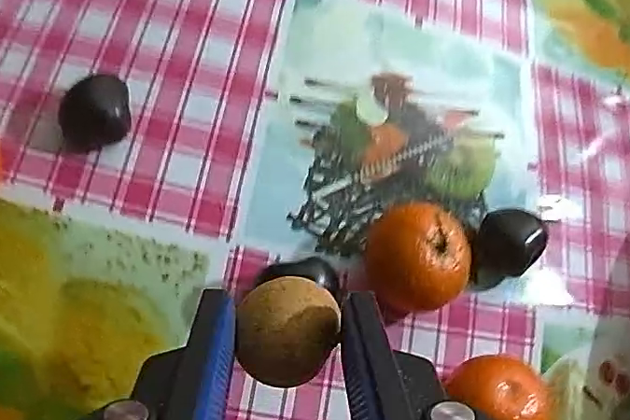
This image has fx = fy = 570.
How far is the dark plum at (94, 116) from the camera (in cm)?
20.0
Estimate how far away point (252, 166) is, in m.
0.21
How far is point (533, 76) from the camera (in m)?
0.26
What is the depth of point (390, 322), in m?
0.20
